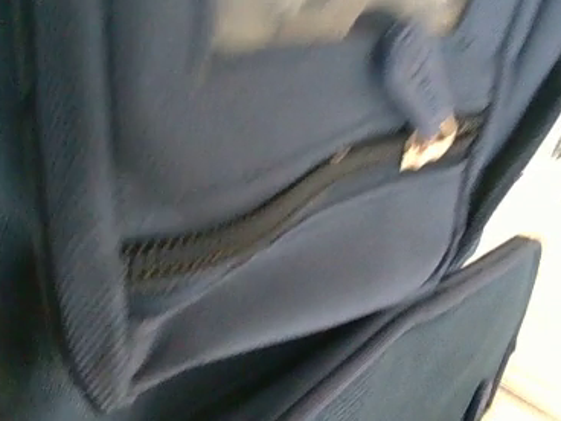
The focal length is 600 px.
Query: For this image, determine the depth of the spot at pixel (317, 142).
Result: 11.6 centimetres
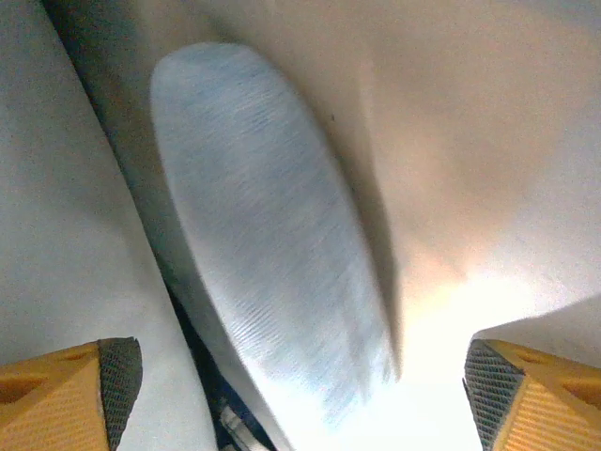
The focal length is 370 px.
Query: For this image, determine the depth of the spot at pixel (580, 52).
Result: 5.4 centimetres
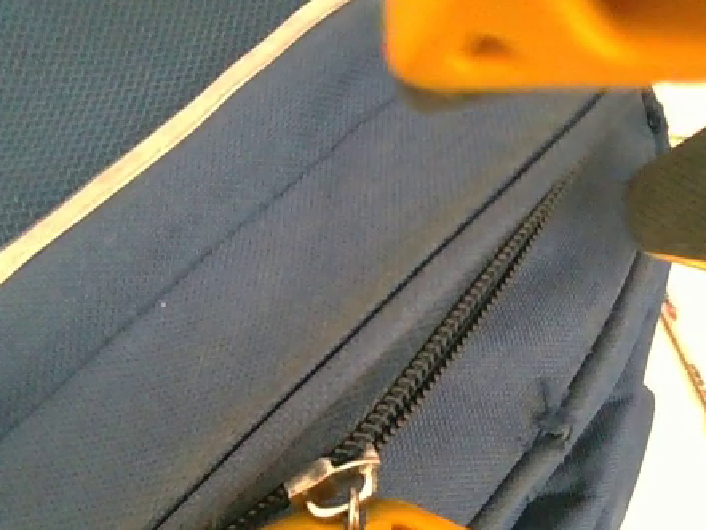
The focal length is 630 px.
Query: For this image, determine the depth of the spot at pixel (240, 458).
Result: 9.3 centimetres
